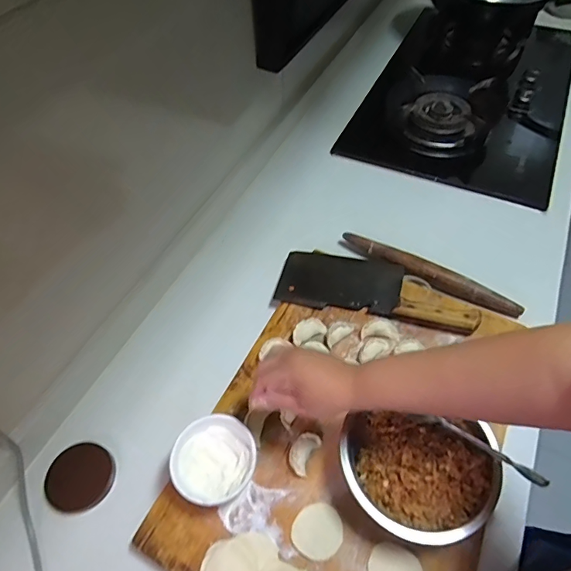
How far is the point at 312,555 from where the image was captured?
486 millimetres

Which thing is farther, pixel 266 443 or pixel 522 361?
pixel 266 443

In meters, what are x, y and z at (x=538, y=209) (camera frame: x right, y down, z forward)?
(0.485, -0.146, 0.830)

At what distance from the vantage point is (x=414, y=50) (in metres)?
1.235

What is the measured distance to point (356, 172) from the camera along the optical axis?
3.189ft

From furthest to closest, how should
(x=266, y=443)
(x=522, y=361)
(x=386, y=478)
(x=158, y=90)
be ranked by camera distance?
(x=158, y=90), (x=266, y=443), (x=386, y=478), (x=522, y=361)

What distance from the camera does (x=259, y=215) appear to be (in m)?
1.072

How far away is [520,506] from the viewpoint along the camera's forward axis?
52.4 cm

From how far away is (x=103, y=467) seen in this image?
0.568m

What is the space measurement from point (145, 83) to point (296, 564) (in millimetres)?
831

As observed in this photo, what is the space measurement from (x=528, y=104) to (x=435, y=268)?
60.3 cm

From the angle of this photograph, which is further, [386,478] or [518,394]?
[386,478]

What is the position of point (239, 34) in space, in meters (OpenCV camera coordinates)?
(-0.079, -0.432, 0.746)

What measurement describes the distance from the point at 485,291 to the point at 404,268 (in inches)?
5.15

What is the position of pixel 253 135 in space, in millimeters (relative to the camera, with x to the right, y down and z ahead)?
(-70, -328, 950)

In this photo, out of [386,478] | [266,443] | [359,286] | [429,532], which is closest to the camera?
[429,532]

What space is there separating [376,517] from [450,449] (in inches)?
4.35

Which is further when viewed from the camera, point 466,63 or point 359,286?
point 466,63

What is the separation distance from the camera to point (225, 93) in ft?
2.801

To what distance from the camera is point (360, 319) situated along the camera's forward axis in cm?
67.4

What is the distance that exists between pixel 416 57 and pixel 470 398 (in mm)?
1172

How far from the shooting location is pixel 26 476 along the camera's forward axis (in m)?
0.546

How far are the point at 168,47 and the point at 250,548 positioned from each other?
2.621 ft
